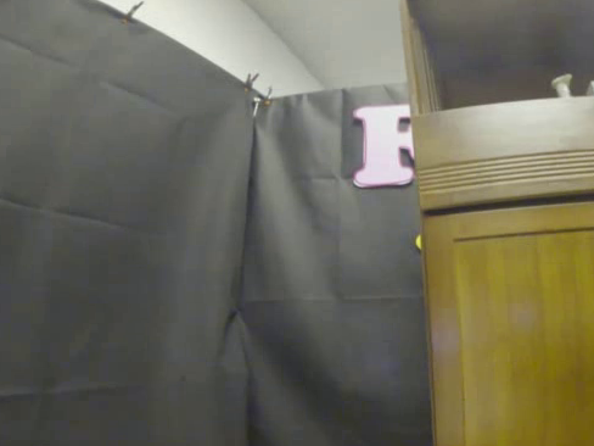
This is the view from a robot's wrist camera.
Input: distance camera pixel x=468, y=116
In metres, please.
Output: About 0.465 metres
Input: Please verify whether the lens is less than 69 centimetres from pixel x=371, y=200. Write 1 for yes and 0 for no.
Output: 0
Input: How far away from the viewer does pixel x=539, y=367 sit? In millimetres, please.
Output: About 329 millimetres
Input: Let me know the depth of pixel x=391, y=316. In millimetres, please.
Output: About 1043 millimetres
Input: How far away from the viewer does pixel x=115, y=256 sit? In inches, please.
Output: About 36.0 inches
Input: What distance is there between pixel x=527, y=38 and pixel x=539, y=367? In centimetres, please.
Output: About 81.1 centimetres
